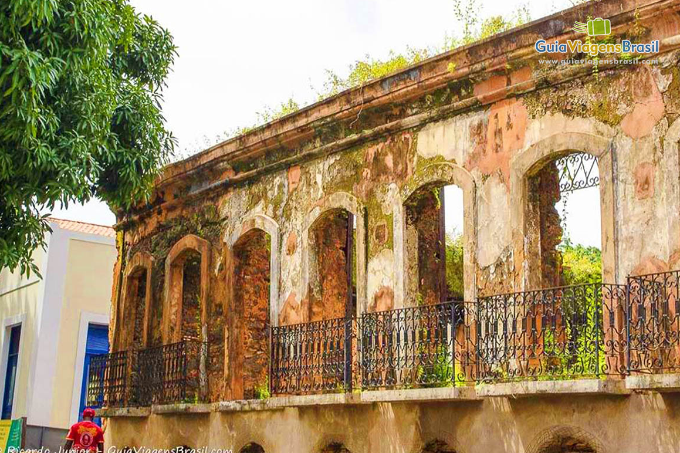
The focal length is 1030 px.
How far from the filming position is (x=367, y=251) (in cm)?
1245

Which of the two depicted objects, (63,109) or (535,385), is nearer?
(535,385)

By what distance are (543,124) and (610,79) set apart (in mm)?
850

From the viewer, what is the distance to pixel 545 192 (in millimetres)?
10896

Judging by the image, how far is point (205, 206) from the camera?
1569 cm

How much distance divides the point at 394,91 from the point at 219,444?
18.5 feet

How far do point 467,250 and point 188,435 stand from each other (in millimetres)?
5951

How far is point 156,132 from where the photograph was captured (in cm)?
1362

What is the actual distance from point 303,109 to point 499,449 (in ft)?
17.1

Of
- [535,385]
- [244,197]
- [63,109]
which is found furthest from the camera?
[244,197]

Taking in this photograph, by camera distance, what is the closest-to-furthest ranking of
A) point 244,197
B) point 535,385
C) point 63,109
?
1. point 535,385
2. point 63,109
3. point 244,197

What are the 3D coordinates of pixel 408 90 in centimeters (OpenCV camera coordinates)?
(78, -156, 1187)

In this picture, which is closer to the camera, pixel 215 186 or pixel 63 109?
pixel 63 109

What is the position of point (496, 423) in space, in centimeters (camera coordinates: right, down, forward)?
(158, 199, 1044)

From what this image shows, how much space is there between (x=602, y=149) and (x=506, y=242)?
56.1 inches

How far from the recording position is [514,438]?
10.2 metres

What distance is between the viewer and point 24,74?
10659 millimetres

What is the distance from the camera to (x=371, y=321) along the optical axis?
11.8 m

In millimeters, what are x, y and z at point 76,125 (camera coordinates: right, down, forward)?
(-2975, -1136, 11674)

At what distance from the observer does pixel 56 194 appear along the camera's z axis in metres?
11.3

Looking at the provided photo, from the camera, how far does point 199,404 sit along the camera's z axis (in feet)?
47.9

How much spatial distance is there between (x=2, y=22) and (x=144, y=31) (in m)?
3.24

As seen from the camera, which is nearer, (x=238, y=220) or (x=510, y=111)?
(x=510, y=111)
